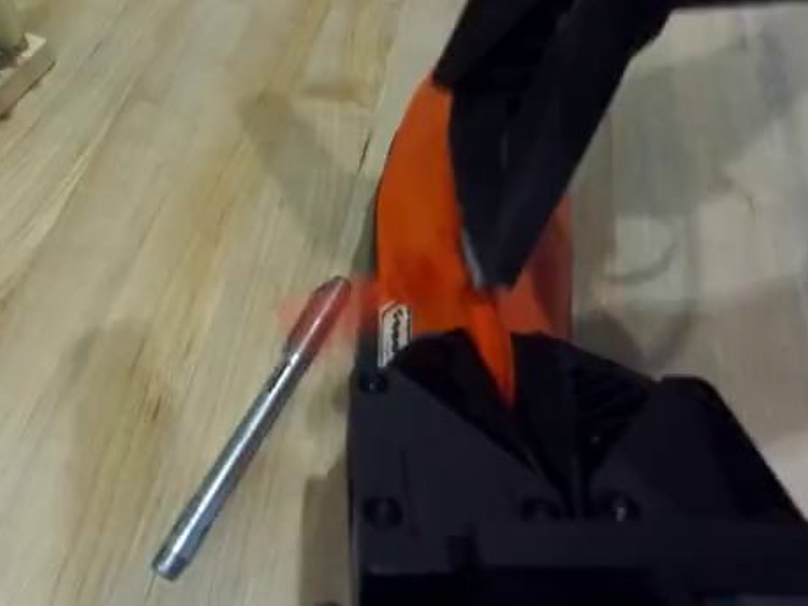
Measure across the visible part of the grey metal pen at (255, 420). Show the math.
True span: about 14.0 cm
Edge pixels: (162, 574), (341, 279)
Apparent span = sqrt((341 - 162)^2 + (574 - 279)^2) = 345 px
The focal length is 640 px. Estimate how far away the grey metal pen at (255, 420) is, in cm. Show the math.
Distance from the camera = focal length * true span / apparent span = 640 * 14.0 / 345 = 26.0 cm
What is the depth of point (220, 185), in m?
0.330
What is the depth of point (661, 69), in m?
0.402
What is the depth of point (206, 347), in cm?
28.1
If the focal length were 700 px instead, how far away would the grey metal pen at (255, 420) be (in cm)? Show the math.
Distance from the camera = focal length * true span / apparent span = 700 * 14.0 / 345 = 28.4 cm
